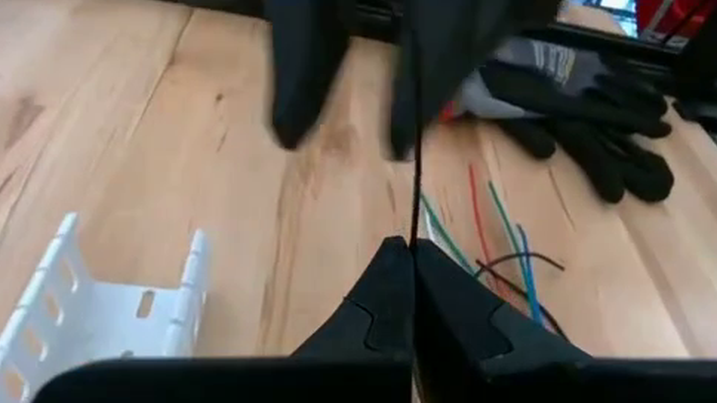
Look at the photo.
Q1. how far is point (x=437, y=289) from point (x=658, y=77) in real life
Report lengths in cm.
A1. 45.7cm

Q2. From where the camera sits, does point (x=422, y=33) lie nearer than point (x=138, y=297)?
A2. Yes

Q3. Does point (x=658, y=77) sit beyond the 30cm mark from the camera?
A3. Yes

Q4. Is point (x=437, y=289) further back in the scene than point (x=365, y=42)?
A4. No

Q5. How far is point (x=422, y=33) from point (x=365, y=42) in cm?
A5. 32.9cm

